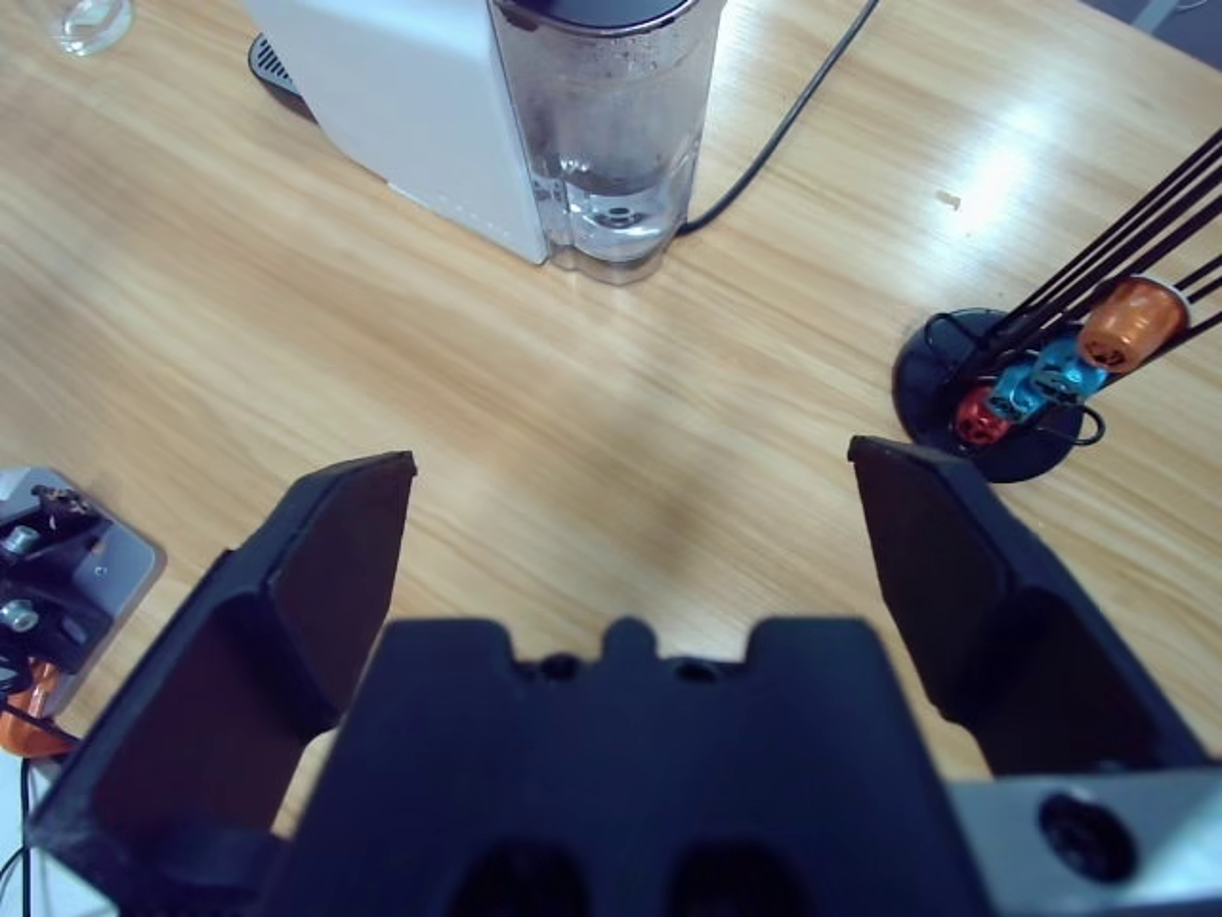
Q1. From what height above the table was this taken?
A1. Approx. 32.7 centimetres

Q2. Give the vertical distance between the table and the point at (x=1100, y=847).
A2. Approx. 27.5 centimetres

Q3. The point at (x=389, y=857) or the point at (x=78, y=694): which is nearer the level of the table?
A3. The point at (x=78, y=694)

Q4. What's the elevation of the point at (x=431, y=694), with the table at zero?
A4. Approx. 27.3 centimetres

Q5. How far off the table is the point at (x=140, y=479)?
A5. Approx. 0.0 centimetres

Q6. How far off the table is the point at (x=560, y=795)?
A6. Approx. 27.9 centimetres

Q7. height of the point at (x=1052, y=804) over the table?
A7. Approx. 27.5 centimetres

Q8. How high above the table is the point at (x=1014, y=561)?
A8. Approx. 25.2 centimetres

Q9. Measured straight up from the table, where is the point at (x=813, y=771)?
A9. Approx. 27.8 centimetres

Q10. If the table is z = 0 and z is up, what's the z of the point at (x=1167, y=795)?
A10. Approx. 27.6 centimetres

